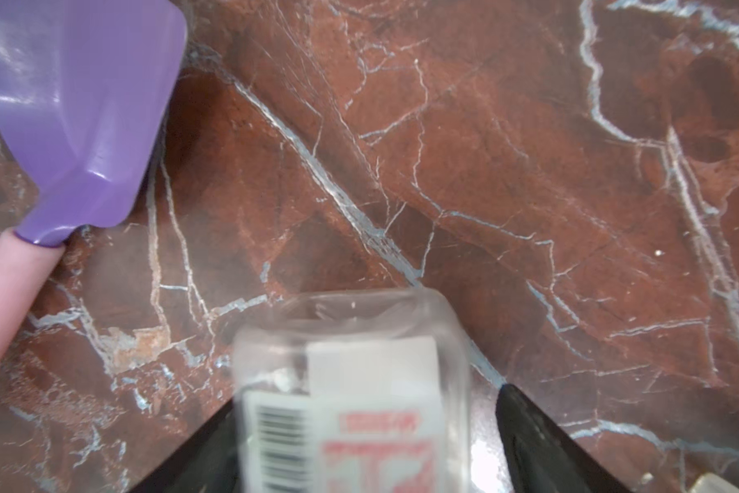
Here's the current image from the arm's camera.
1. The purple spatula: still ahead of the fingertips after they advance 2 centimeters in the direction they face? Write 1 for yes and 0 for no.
1
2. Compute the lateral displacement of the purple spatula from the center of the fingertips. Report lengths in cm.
Around 10.0 centimeters to the left.
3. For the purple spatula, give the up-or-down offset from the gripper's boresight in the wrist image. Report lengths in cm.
Target offset 9.8 centimeters up.
